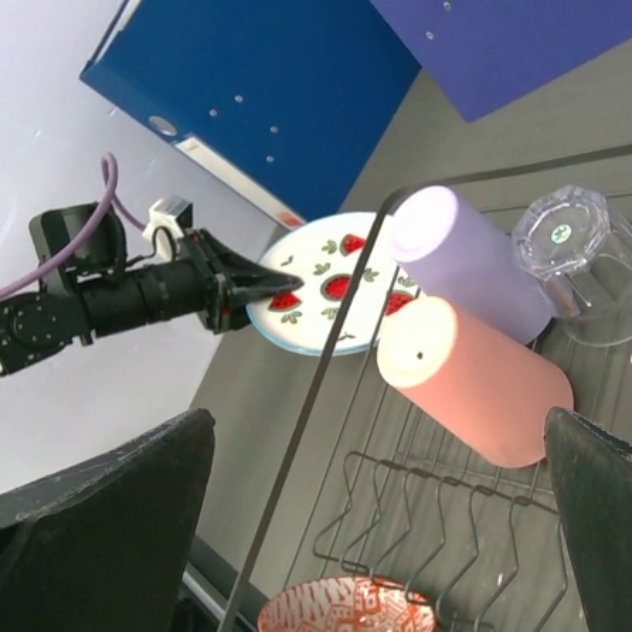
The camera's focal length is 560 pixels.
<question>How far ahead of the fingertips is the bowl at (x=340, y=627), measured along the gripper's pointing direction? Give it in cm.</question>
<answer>around 2.2 centimeters</answer>
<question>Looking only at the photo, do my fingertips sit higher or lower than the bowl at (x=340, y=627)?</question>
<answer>higher</answer>
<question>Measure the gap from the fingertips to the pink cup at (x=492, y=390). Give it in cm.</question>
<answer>around 19.4 centimeters</answer>
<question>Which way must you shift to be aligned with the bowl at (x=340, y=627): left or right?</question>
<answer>left</answer>
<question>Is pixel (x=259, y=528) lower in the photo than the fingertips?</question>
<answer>yes</answer>
